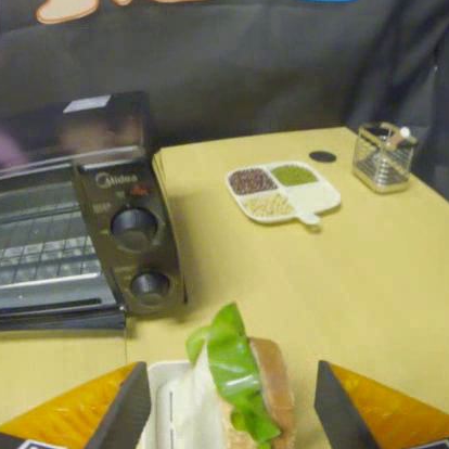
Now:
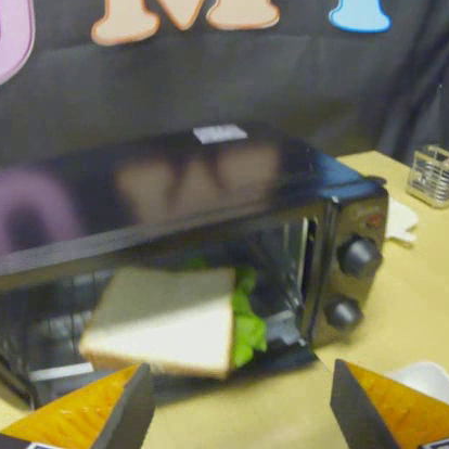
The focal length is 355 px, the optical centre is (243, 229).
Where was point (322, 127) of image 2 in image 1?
[277, 100]
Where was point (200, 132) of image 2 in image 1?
[75, 102]
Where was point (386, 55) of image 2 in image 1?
[355, 26]
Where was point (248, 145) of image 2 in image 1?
[94, 114]
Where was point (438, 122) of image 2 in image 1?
[431, 102]
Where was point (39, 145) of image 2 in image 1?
[2, 114]
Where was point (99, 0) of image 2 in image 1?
out of view
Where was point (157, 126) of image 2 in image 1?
hidden
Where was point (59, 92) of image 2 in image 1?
[17, 68]
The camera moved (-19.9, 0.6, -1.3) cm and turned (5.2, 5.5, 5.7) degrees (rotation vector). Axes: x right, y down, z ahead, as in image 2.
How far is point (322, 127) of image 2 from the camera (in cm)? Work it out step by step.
Match in image 1: (277, 100)
Lens distortion: too large to triangulate
Depth ≈ 74.8 cm
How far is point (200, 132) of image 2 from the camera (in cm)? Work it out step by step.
Match in image 1: (75, 102)
Lens distortion: too large to triangulate
Depth ≈ 35.8 cm
